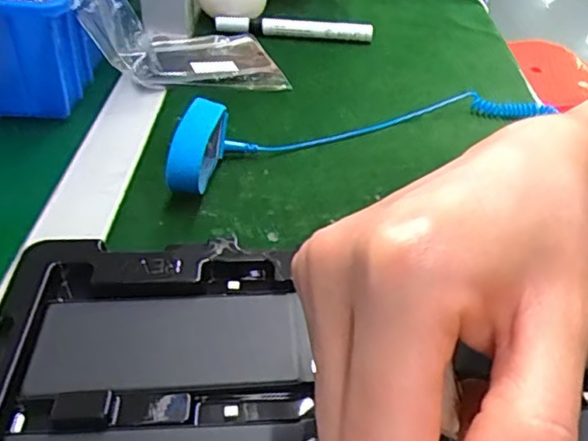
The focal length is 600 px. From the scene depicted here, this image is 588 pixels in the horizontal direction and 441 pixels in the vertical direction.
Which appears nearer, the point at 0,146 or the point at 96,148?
the point at 96,148

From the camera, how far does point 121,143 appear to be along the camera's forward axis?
1.341 ft

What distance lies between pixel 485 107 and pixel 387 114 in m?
0.076

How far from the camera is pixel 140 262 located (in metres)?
0.251

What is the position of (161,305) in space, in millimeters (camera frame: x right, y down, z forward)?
(-52, 34, 245)

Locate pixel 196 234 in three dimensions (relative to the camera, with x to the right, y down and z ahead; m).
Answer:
(-0.054, 0.007, 0.341)

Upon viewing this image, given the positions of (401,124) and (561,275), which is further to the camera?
(401,124)

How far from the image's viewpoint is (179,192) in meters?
0.354

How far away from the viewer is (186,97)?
44.3 cm

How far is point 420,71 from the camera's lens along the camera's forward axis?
0.515m

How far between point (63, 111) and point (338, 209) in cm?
20.8

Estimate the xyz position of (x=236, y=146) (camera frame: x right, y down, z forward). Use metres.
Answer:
(-0.037, -0.048, 0.394)

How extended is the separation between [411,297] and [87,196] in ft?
0.900

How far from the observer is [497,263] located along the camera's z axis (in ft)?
0.445

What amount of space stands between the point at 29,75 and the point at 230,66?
5.63 inches

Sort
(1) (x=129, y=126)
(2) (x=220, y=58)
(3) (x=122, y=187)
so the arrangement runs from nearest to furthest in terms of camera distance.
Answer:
(3) (x=122, y=187)
(1) (x=129, y=126)
(2) (x=220, y=58)

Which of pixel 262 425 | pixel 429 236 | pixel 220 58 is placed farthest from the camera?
pixel 220 58

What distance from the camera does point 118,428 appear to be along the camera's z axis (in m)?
0.202

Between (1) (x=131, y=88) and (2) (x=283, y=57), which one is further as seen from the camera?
(2) (x=283, y=57)

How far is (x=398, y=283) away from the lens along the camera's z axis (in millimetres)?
128

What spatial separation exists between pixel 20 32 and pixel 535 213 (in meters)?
0.348

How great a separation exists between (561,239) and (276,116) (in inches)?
12.20

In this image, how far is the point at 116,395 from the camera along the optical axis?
0.689ft
